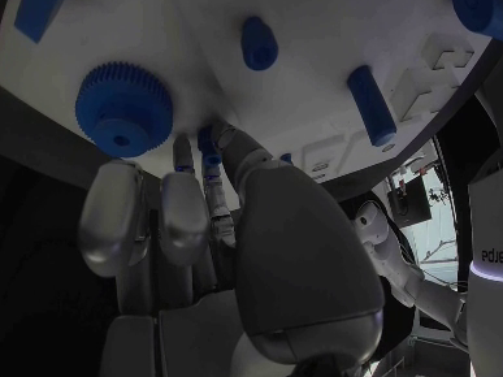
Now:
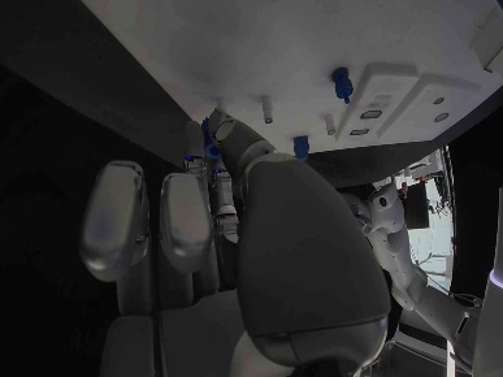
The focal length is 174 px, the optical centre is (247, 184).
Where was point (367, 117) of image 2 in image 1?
[318, 169]
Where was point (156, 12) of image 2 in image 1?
[165, 160]
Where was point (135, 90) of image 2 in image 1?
[155, 188]
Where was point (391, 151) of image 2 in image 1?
[362, 173]
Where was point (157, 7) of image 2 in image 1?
[166, 159]
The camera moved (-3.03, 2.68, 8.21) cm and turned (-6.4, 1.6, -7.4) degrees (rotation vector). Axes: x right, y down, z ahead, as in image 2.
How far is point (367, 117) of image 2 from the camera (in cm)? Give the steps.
Same point in image 1: (318, 169)
Lens distortion: too large to triangulate
Estimated depth: about 15.7 cm
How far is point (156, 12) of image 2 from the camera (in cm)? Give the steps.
Same point in image 1: (165, 160)
Lens distortion: too large to triangulate
Estimated depth: about 6.7 cm
